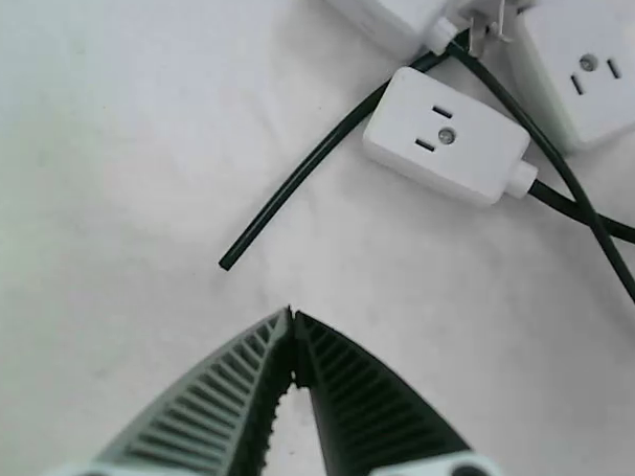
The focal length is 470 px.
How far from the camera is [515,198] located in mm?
155

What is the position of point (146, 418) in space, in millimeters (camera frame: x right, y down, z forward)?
(-33, 35, 93)

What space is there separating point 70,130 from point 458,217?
139 millimetres

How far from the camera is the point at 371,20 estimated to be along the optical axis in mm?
150

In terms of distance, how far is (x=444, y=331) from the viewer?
0.159m

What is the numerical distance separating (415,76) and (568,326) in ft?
0.308

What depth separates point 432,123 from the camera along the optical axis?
144mm

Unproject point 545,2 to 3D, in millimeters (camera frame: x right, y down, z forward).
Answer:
(67, -70, 141)

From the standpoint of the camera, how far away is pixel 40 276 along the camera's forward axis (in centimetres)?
17.4

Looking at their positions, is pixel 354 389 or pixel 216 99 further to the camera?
pixel 216 99

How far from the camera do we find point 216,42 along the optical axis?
161 millimetres

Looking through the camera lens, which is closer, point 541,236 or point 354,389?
point 354,389

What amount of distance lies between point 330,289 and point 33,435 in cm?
12.5

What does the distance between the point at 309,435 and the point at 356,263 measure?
6.2 centimetres

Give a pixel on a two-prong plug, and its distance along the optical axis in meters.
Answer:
[486,20], 0.150 meters

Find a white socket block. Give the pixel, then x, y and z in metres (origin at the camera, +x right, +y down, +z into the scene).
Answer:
(446, 139), at (0.040, -0.030, 0.147)

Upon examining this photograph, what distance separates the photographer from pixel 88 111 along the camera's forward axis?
0.168 m

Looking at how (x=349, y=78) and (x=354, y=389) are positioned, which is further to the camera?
(x=349, y=78)

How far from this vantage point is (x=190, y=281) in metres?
0.168
